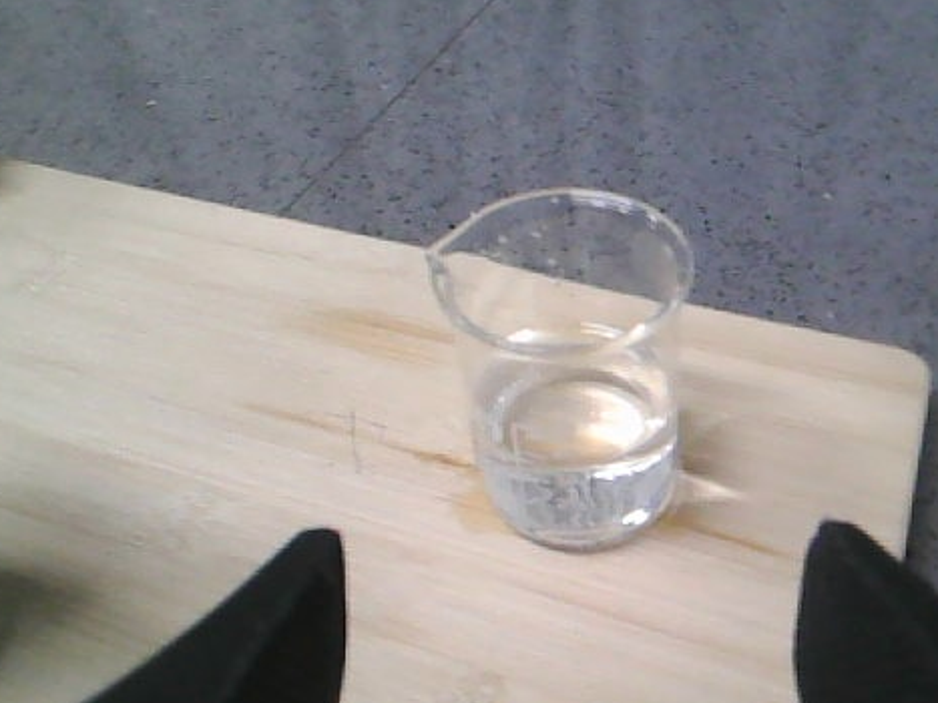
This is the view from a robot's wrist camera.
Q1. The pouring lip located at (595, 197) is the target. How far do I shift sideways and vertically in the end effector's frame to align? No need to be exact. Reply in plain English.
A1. Shift 2 millimetres right and 26 millimetres up.

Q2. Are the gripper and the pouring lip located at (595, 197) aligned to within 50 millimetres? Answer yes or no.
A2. Yes.

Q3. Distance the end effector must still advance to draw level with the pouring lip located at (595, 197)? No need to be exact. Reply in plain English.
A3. About 95 millimetres along the axis.

